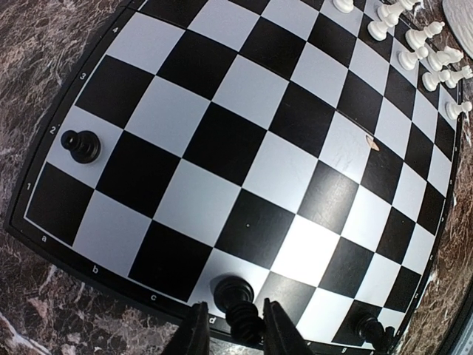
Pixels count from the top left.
> How far forward of the tool tip is the white chessmen located at [408, 59], along the tool axis? A rough figure will do. Write numbers in words.
one hundred four millimetres
> What's the camera depth reading for the pawn located at [431, 79]? A rough figure will do. Write numbers in words.
one hundred forty-seven millimetres
> For alignment with the white chessmen located at [408, 59], how should the TCP move across and up or down in its own frame? A rough figure will do. Write numbers in words.
one hundred twenty-nine millimetres to the right, then one hundred ten millimetres up
> In this picture, how far from the camera is the black chessman located at [83, 144]? A rough figure will do. Write numbers in words.
ninety-five millimetres
> What's the lateral misalignment of the pawn located at [431, 79] relative to the jaws? A rough figure will do. Write numbers in words.
one hundred fifty-six millimetres to the right
> Based on the wrist camera, what up or down move of the end effector aligns it with the black chessman located at [83, 144]? A rough figure will do. Write numbers in words.
sixty-one millimetres up
> How far should the hand move laterally to line up with the black chessman located at [83, 144]? A rough figure will do. Write numbers in words.
sixty-five millimetres to the left
